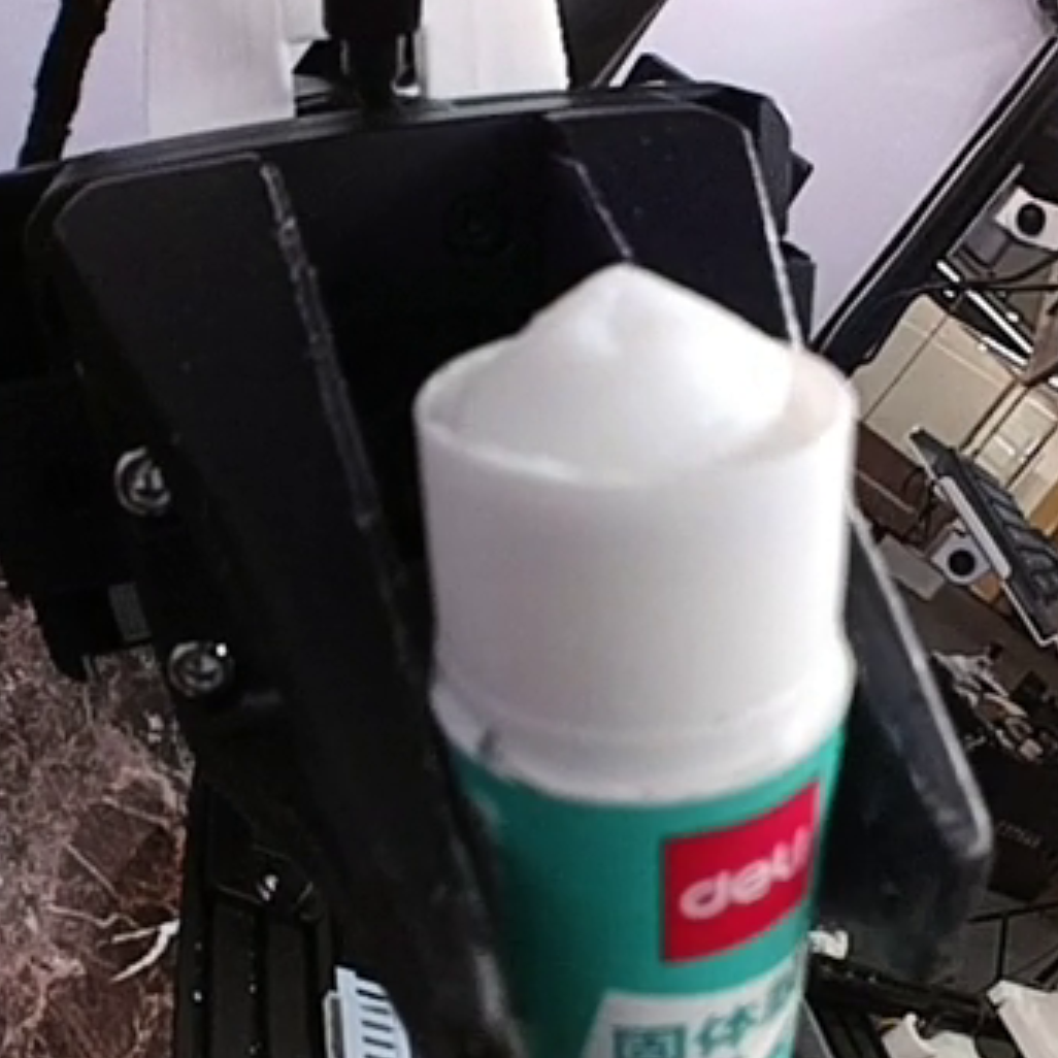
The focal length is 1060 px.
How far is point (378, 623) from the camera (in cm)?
6.3
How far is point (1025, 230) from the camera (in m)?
0.744
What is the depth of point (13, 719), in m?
0.500
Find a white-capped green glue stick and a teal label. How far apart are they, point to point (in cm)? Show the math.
White-capped green glue stick: at (635, 465), depth ≈ 4.7 cm
Teal label: at (657, 920), depth ≈ 5.6 cm
Gap across the image ≈ 2.4 cm
Depth gap = 5.6 - 4.7 = 0.9 cm
Distance = √(gap across the image² + depth gap²) = √(2.4² + 0.9²) = 2.6 cm
